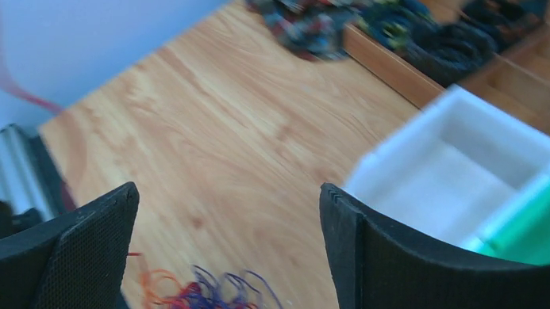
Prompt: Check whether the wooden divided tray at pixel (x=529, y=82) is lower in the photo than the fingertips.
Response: no

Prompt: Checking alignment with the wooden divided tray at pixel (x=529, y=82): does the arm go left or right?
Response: right

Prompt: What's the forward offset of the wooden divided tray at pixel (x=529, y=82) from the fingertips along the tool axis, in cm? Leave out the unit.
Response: 22.7

